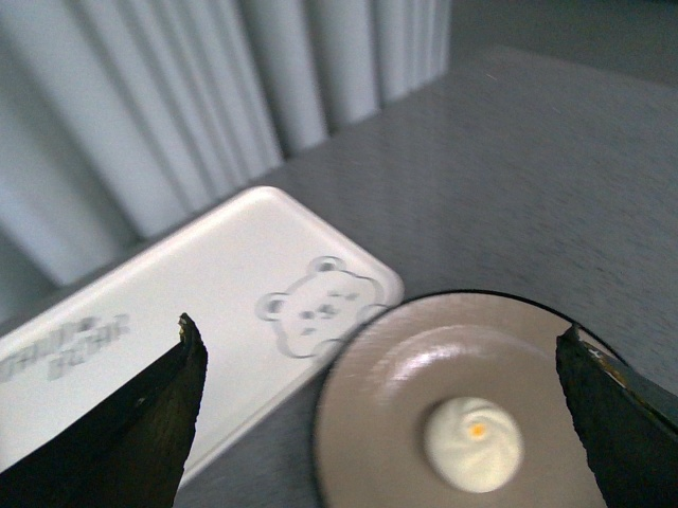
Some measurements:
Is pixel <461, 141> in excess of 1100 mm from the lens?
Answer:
no
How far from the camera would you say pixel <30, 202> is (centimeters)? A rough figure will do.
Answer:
42 cm
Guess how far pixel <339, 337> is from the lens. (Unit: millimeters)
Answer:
378 mm
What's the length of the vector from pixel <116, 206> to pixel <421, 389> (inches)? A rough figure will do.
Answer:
15 in
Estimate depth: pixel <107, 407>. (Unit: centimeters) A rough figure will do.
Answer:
7 cm
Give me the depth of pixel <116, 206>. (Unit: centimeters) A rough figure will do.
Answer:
48 cm
